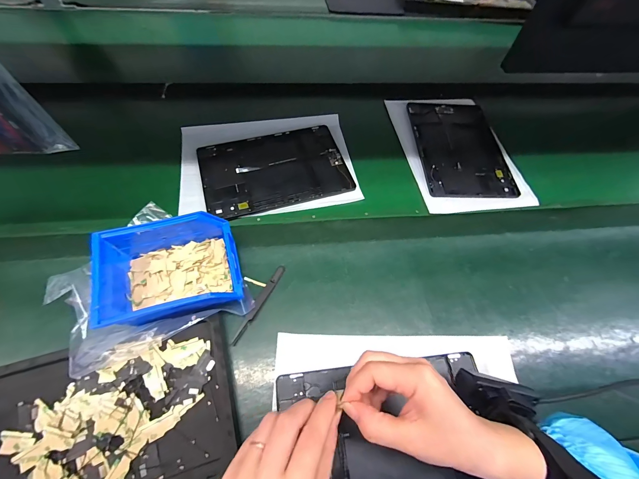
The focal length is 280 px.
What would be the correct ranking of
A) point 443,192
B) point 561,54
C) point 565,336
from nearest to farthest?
point 565,336, point 443,192, point 561,54

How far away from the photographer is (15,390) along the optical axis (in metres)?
0.30

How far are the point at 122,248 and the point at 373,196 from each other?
368mm

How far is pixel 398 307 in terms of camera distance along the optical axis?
37.4 centimetres

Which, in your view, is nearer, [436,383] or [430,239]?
[436,383]

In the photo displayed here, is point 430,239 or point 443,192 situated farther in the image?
point 443,192

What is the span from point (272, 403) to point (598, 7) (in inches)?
31.65

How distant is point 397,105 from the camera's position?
58.6cm

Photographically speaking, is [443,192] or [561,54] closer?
[443,192]

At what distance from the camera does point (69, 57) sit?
76.4 cm

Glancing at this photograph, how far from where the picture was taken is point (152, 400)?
29.8cm

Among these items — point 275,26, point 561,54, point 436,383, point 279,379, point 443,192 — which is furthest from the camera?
point 275,26

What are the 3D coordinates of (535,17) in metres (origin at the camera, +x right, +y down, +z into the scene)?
(0.403, -0.415, 0.521)

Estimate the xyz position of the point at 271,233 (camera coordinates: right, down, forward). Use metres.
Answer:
(-0.072, -0.009, 0.413)

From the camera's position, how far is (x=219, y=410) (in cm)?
29.6

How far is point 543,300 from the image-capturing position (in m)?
0.39

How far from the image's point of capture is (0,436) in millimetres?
288

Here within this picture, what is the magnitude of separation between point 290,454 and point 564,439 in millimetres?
237

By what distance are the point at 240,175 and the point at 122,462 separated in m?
0.39

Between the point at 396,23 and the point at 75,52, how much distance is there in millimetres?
896

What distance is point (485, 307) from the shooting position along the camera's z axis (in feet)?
1.24

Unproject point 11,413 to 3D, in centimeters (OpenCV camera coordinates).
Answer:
(-32.6, 18.5, 29.5)

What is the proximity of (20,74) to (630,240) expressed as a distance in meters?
1.33
